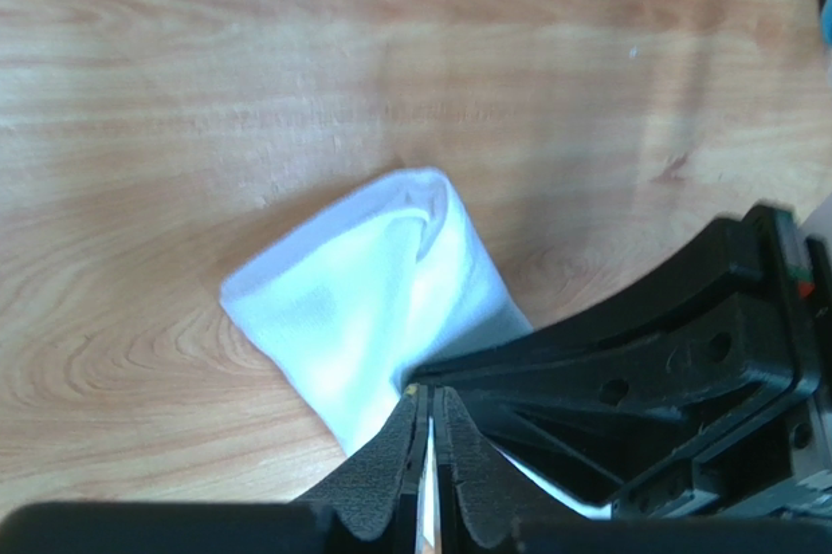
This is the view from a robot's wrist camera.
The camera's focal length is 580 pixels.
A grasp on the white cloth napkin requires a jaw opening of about 0.08 meters.
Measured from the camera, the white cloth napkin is 0.18 meters away.
